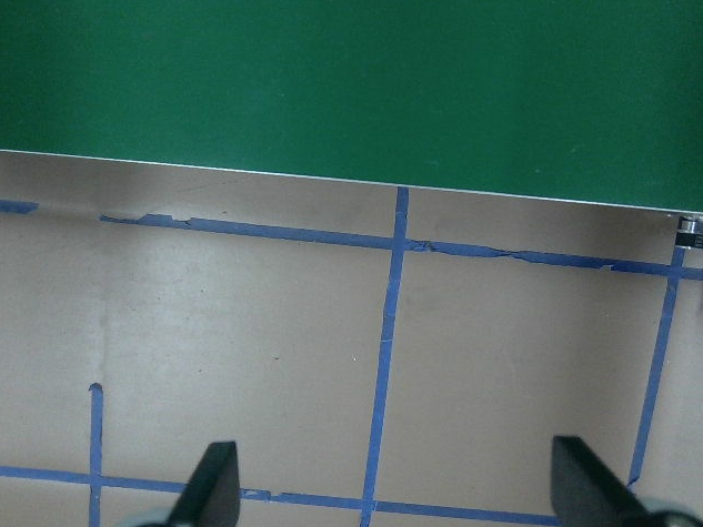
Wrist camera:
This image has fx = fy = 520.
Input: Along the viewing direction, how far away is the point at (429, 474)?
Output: 465 mm
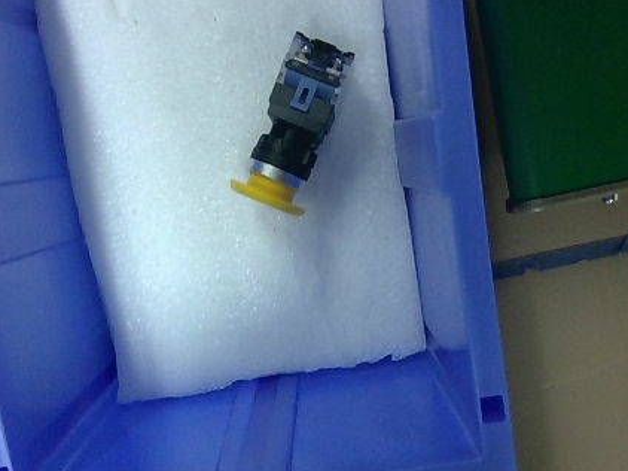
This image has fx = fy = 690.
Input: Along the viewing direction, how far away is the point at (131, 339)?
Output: 357 mm
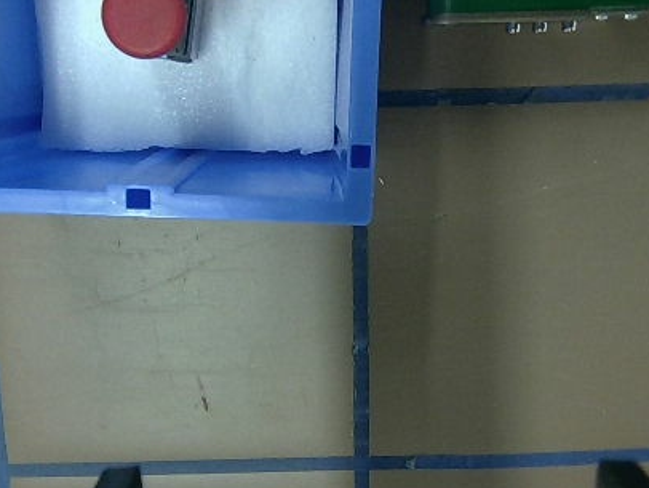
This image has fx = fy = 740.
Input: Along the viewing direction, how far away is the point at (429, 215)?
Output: 463 mm
